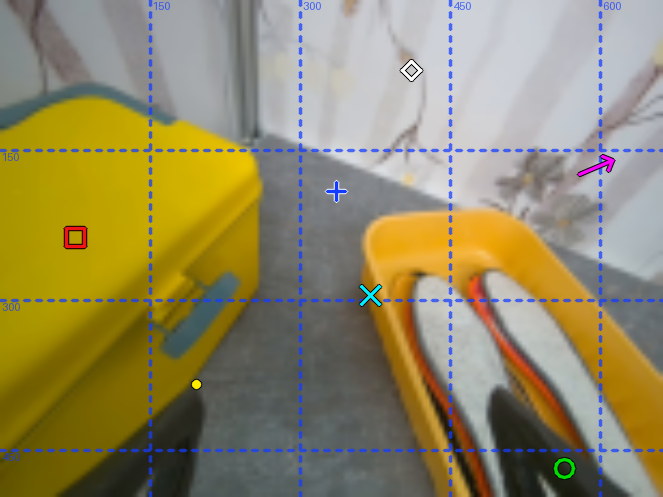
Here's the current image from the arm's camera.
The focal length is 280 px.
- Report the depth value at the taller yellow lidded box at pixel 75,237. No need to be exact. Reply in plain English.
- The depth is 14 centimetres.
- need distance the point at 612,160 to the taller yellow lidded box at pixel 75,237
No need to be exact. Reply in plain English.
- Somewhere around 62 centimetres.
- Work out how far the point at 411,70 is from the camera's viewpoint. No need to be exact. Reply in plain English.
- Roughly 40 centimetres from the viewpoint.
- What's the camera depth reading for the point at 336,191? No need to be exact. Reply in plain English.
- Around 43 centimetres.
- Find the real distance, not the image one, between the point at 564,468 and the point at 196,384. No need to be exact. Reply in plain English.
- They're about 26 centimetres apart.
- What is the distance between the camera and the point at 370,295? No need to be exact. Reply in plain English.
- It's 29 centimetres away.
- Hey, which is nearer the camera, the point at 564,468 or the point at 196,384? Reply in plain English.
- Going with the point at 564,468.
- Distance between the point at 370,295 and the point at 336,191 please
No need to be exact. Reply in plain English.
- Somewhere around 19 centimetres.
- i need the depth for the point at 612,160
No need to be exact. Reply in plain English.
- It's roughly 39 centimetres from the lens.
